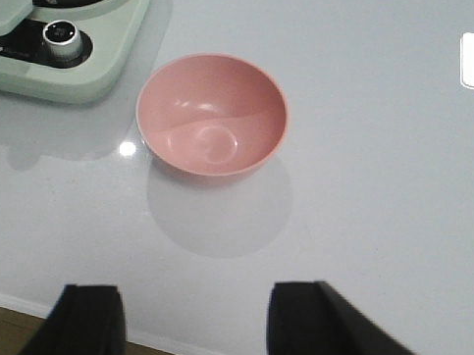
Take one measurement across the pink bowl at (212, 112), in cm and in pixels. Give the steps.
Physical size: about 13.2 cm
Edges: (136, 114), (287, 114)
Size in pixels = 287 - 136 = 151 px
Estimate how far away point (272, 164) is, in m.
0.467
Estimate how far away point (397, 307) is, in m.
0.403
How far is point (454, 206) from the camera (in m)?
0.449
